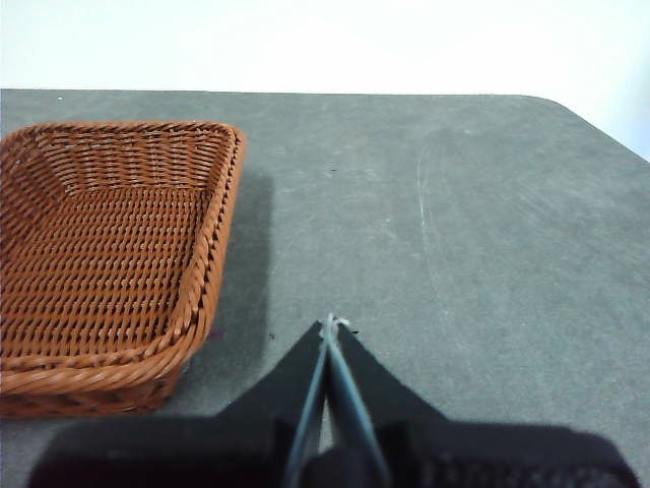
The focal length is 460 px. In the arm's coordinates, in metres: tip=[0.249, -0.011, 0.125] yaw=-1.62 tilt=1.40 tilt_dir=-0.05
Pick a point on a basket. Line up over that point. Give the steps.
Basket: at (113, 245)
Where the gripper would land: below the picture
Error right in the picture: about -0.163 m
Error up in the picture: about 0.196 m
Picture right, in the arm's axes = (cos(yaw), sin(yaw)) = (cos(-1.62), sin(-1.62)) = (-0.049, -0.999)
Picture up, in the arm's axes = (-sin(yaw), cos(yaw)) = (0.999, -0.049)
Move = error right * picture right + error up * picture up = -0.163 * (-0.049, -0.999) + 0.196 * (0.999, -0.049) = (0.204, 0.153) m
New position = tip + move = (0.249, -0.011) + (0.204, 0.153) = (0.453, 0.142) m
Length of the move = sqrt(0.204^2 + 0.153^2) = 0.255 m
Lined up to begin with (within 0.02 m)? 0.255 >= 0.02, so no
